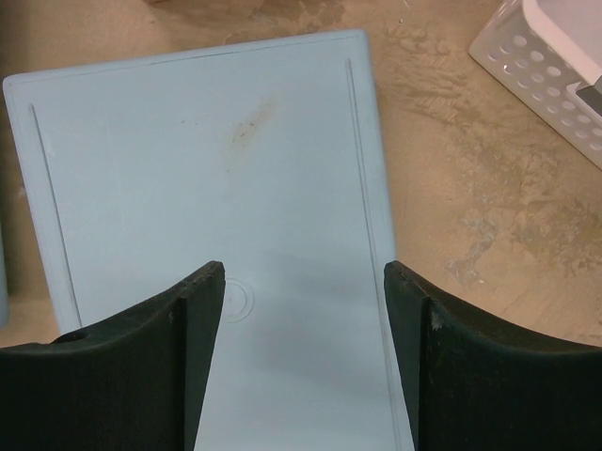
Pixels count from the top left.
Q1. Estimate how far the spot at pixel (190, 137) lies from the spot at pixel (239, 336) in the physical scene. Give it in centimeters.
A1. Around 11.1cm, point to point.

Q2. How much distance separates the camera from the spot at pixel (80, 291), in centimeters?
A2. It's roughly 19.7cm from the lens.

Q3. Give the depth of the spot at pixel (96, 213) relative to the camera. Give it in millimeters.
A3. Around 194mm.

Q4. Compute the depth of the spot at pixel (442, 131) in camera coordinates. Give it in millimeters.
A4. Roughly 284mm.

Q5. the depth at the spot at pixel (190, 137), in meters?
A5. Estimated at 0.192m.

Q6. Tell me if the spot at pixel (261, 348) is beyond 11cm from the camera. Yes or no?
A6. yes

